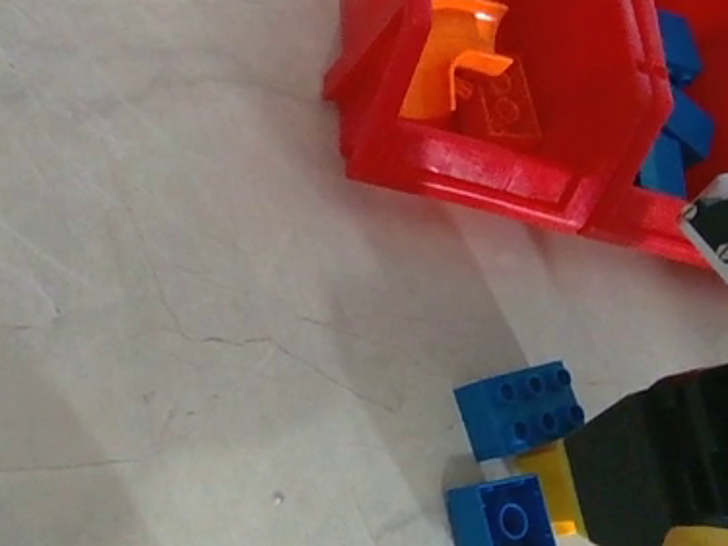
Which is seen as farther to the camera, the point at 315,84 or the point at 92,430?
the point at 315,84

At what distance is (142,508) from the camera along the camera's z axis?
0.823 feet

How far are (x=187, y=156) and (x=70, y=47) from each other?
0.211 ft

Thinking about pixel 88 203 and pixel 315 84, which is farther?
pixel 315 84

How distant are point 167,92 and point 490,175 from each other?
0.14m

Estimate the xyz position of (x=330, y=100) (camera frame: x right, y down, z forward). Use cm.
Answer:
(-1.6, -8.0, 35.7)

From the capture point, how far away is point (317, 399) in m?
0.30

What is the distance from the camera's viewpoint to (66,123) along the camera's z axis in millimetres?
286

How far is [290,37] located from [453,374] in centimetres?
17.2

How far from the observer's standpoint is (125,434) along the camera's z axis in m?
0.26

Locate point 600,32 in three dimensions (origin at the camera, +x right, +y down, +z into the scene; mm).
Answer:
(106, -109, 361)

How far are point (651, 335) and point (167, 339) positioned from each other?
256 mm

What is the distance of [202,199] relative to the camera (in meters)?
0.30

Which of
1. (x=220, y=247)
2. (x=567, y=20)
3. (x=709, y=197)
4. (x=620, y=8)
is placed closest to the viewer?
(x=709, y=197)

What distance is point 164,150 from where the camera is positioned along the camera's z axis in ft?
1.00

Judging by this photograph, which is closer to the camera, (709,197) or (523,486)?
(709,197)

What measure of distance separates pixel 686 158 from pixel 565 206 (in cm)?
11.5

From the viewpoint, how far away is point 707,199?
27.8cm

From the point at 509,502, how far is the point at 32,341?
19.0cm

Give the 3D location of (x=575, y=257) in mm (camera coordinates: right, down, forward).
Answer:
(106, -8, 402)

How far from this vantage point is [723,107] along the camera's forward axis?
1.466ft

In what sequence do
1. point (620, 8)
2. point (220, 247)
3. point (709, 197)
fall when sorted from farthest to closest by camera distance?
point (620, 8), point (220, 247), point (709, 197)

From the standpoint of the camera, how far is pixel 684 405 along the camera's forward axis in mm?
258
